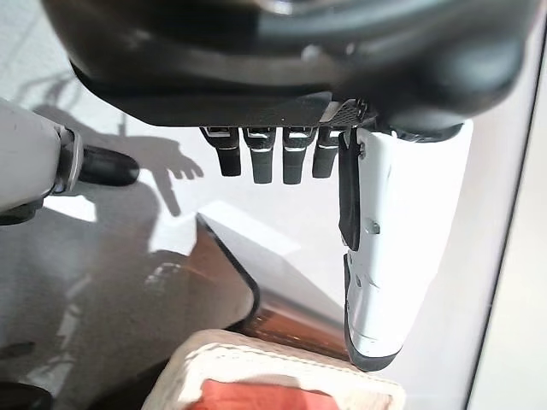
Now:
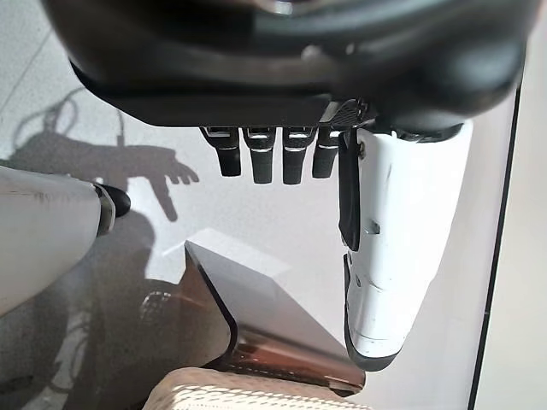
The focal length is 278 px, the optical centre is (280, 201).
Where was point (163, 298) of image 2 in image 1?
[172, 269]
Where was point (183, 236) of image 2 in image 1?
[194, 207]
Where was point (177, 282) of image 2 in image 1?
[187, 253]
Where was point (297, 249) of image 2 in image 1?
[307, 229]
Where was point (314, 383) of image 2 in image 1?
[336, 357]
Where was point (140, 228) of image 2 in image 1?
[150, 195]
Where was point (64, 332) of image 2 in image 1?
[68, 298]
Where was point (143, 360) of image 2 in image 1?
[149, 332]
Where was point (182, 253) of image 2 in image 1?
[193, 225]
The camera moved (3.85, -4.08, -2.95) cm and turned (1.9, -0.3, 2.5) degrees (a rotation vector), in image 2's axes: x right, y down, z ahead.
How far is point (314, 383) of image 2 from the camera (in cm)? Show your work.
Match in image 1: (336, 357)
Lens distortion: small
Without the rotation = (336, 357) rotated by (-1.9, 0.3, -2.5) degrees = (346, 367)
Parallax in x = 346 − 314 = 32 px
Pixels from centre = 346 − 280 = 66 px
Depth = (focal length × move right − pixels from centre × move ahead) ÷ parallax = (278 × 3.85 − 66 × (-2.95)) ÷ 32 = (1070.3 − (-194.7)) ÷ 32 = 1265 ÷ 32 = 39.5 cm
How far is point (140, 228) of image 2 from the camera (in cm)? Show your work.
Match in image 1: (150, 195)
Lens distortion: small
Without the rotation = (150, 195) rotated by (-1.9, 0.3, -2.5) degrees = (152, 210)
Parallax in y = 210 − 228 = -18 px
Pixels from centre = 210 − 201 = 9 px
Depth = (focal length × move down − pixels from centre × move ahead) ÷ parallax = (278 × (-4.08) − 9 × (-2.95)) ÷ (-18) = (-1134.24 − (-26.55)) ÷ (-18) = -1107.69 ÷ (-18) = 61.5 cm
